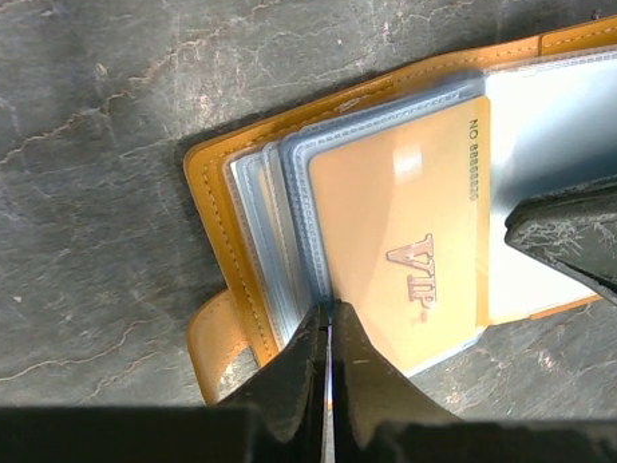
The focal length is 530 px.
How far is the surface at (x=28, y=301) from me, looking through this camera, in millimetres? approx. 123 millimetres
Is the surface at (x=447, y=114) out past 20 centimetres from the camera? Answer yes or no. no
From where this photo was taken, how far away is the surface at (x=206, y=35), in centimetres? approx. 11.6 centimetres
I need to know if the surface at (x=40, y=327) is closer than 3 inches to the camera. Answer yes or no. no
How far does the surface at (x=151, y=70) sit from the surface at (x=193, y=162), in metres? approx. 0.022 metres
